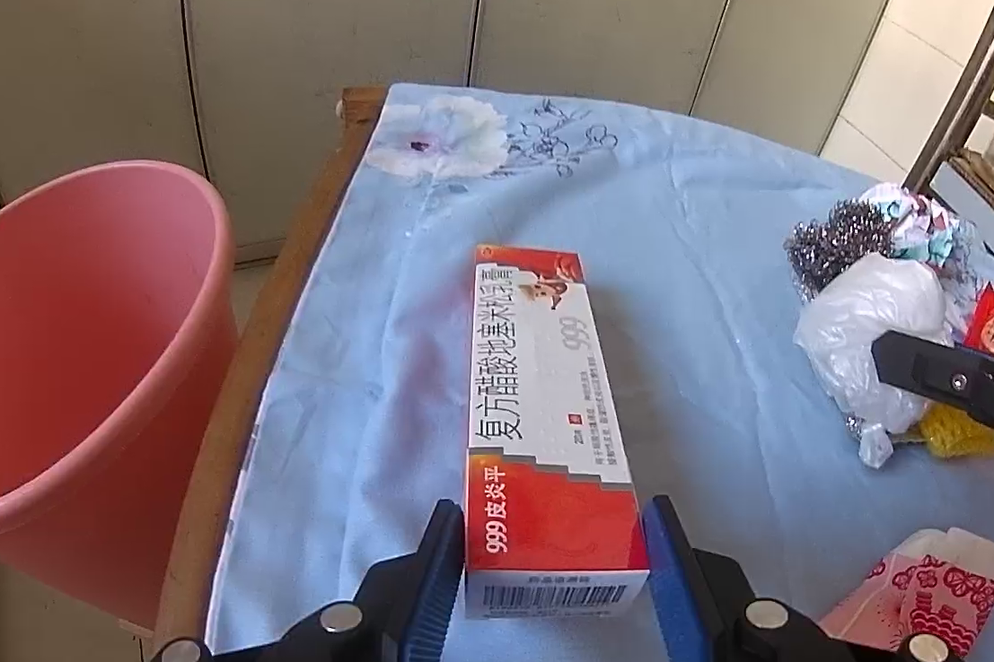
the red-and-white box est. width (cm) ... 3.8
lens-to-red-and-white box distance (cm) ... 12.2
